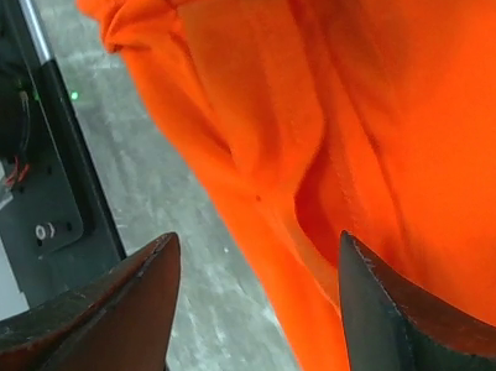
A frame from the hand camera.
Measured from the fingertips, the orange cloth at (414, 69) is 9 centimeters away.
